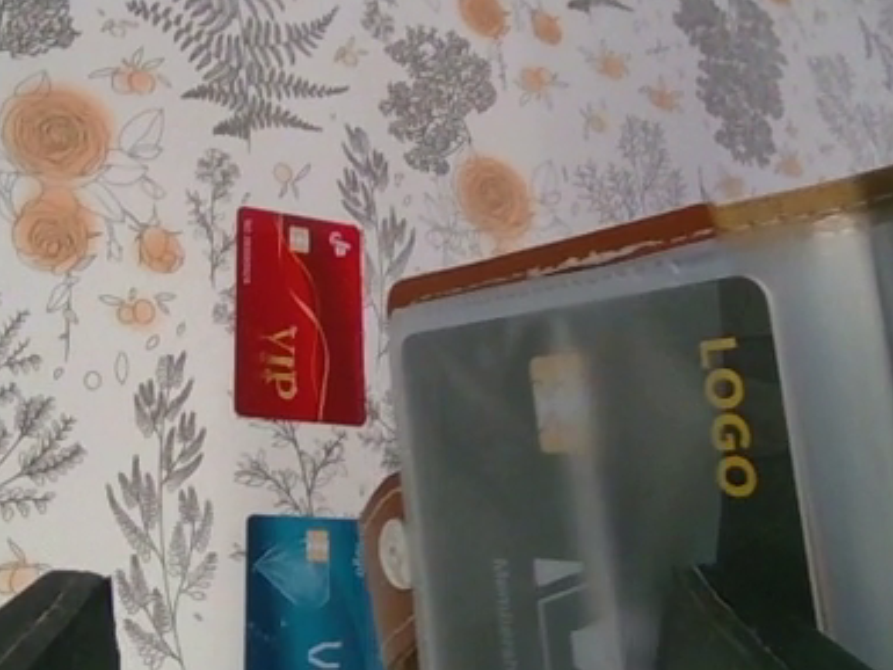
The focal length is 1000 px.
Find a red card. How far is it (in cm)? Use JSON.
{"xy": [302, 351], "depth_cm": 38.6}
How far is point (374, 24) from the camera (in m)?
0.467
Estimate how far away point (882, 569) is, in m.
0.079
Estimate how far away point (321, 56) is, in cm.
44.5
